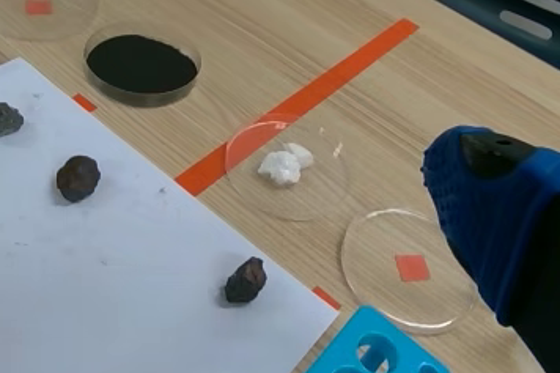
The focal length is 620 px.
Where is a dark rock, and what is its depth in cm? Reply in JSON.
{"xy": [77, 178], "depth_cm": 37.5}
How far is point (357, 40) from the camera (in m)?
0.580
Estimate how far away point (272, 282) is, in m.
0.374
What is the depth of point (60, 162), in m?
0.402
